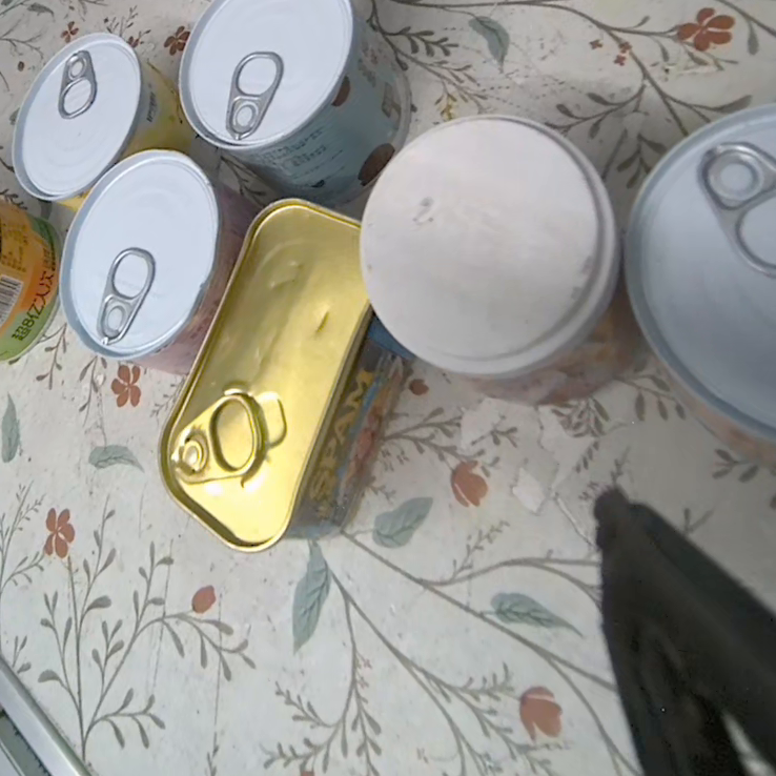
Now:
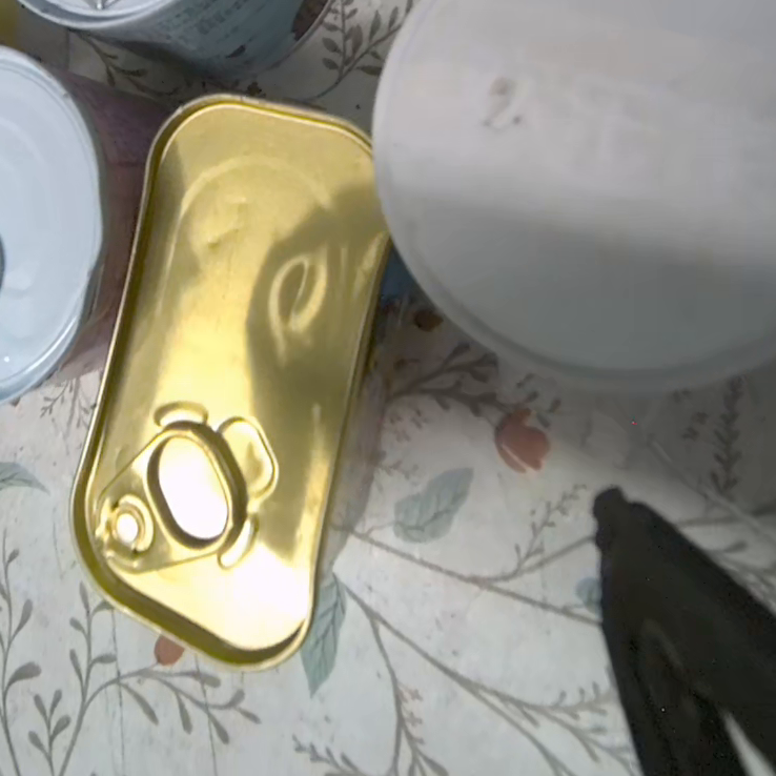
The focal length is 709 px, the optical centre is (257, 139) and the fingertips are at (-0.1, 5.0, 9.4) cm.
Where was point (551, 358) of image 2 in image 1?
[427, 349]
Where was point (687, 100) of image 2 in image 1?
[511, 219]
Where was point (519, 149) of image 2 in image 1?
[429, 235]
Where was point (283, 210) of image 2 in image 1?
[319, 272]
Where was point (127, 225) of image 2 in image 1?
[228, 268]
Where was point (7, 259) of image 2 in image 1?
[155, 275]
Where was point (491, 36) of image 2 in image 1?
[426, 175]
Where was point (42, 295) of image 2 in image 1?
[170, 299]
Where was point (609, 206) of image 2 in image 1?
[467, 269]
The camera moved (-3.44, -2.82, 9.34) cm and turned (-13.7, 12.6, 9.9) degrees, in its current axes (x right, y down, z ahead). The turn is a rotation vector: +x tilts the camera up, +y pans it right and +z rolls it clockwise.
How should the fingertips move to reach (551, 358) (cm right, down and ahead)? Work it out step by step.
Same point in image 1: (427, 349)
Lens distortion: small
Without the rotation = (427, 349) rotated by (13.7, -12.6, -9.9) degrees = (282, 153)
Shift in x = 282 − 551 = -269 px
Pixels from centre = 282 − 257 = 25 px
Depth = (focal length × move right − pixels from centre × move ahead) ÷ shift = (709 × (-3.44) − 25 × 9.34) ÷ (-269) = (-2438.96 − 233.5) ÷ (-269) = -2672.46 ÷ (-269) = 9.9 cm
Right of the camera ≈ 4.1 cm
Down from the camera ≈ 2.9 cm
From the fingertips = (right, down, depth) − fingertips = (4.1, 2.9, 9.9) − (-0.1, 5.0, 9.4) = (4.2, -2.1, 0.5) cm
Between the fingers? maybe
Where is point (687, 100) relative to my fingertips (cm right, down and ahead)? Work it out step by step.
Same point in image 1: (511, 219)
Lens distortion: small
Without the rotation = (511, 219) rotated by (13.7, -12.6, -9.9) degrees = (342, 19)
Shift in x = 342 − 687 = -345 px
Pixels from centre = 342 − 257 = 85 px
Depth = (focal length × move right − pixels from centre × move ahead) ÷ shift = (709 × (-3.44) − 85 × 9.34) ÷ (-345) = (-2438.96 − 793.9) ÷ (-345) = -3232.86 ÷ (-345) = 9.4 cm
Right of the camera = (x − centre x) × depth ÷ focal length = (687 − 257) × 9.4 ÷ 709 = 5.7 cm
Down from the camera = (y − centre y) × depth ÷ focal length = (100 − 139) × 9.4 ÷ 709 = -0.5 cm
From the fingertips = (right, down, depth) − fingertips = (5.7, -0.5, 9.4) − (-0.1, 5.0, 9.4) = (5.8, -5.5, 0.0) cm
Between the fingers? no
